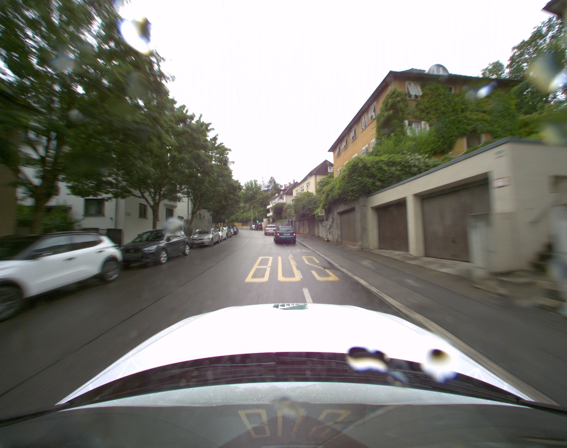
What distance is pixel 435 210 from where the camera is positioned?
7284 millimetres

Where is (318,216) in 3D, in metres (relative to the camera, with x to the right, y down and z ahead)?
(2.87, -0.60, 19.77)

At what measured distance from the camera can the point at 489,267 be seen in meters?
4.55

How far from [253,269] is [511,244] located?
6796mm

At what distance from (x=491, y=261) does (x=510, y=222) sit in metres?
1.06

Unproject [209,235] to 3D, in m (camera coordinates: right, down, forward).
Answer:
(-6.08, 1.01, 16.46)

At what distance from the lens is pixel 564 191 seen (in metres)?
5.28

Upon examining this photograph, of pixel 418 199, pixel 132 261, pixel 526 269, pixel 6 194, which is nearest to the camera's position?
pixel 526 269

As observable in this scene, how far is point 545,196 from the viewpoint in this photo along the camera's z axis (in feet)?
16.5

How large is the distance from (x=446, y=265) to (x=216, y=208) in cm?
2875

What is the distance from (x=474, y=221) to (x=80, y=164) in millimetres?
13195

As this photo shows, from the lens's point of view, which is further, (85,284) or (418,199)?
(418,199)

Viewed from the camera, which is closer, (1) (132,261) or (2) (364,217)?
(1) (132,261)

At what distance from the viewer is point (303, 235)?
2735cm

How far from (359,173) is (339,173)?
1365 millimetres

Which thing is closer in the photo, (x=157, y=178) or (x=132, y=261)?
(x=132, y=261)

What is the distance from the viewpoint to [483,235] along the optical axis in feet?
15.1

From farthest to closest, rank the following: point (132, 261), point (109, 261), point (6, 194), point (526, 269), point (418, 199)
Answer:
point (6, 194) → point (132, 261) → point (418, 199) → point (109, 261) → point (526, 269)

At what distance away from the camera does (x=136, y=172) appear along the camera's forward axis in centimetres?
982

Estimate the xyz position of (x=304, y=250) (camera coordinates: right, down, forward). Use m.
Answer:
(1.02, 1.62, 12.43)

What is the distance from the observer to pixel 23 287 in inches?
165

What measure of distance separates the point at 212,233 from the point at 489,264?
1650 cm

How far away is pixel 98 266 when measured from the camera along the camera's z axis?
595cm
